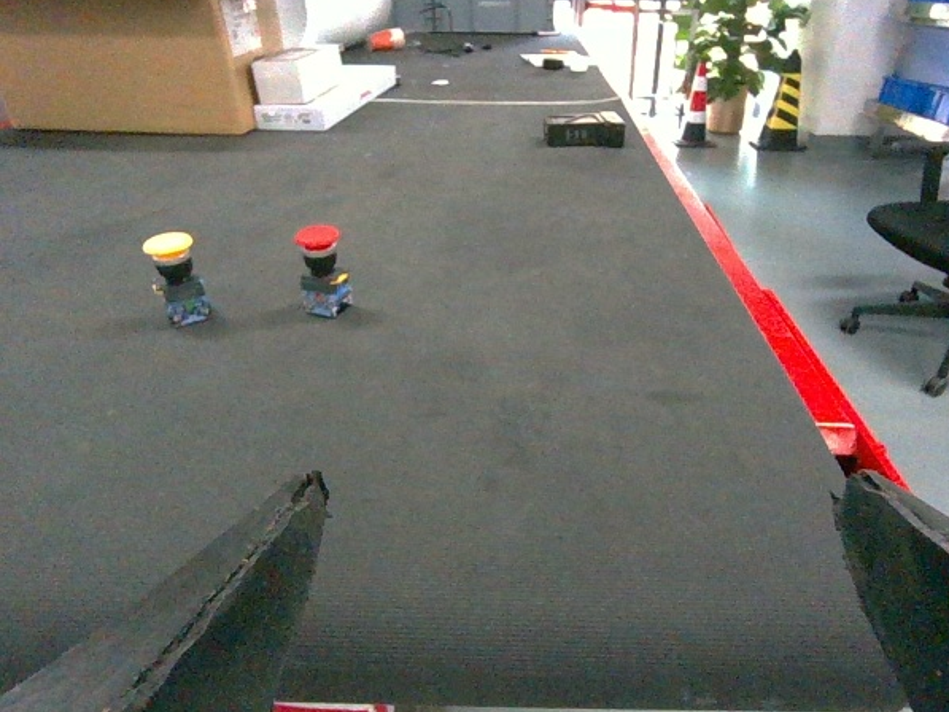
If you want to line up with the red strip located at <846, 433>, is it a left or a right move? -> right
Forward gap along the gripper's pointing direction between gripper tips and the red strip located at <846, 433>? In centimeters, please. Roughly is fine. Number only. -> 30
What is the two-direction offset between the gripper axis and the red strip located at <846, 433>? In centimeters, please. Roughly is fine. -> right 23, down 22
